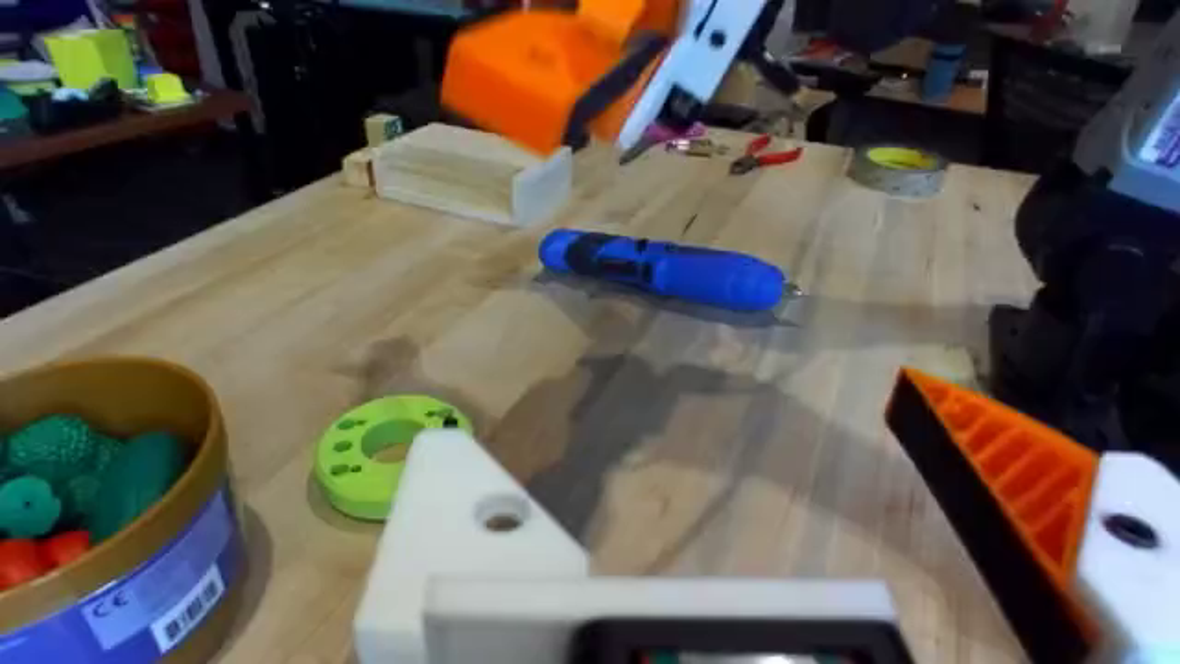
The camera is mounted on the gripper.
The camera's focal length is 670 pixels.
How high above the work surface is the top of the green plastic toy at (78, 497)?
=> It reaches 7 centimetres.
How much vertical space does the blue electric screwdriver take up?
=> It stands 4 centimetres high.
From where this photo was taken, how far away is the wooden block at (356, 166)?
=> Estimated at 76 centimetres.
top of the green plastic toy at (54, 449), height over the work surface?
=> It reaches 9 centimetres.
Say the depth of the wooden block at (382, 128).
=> The camera is 78 centimetres from the wooden block at (382, 128).
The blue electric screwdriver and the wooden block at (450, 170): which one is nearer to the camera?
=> Pretty sure it's the blue electric screwdriver.
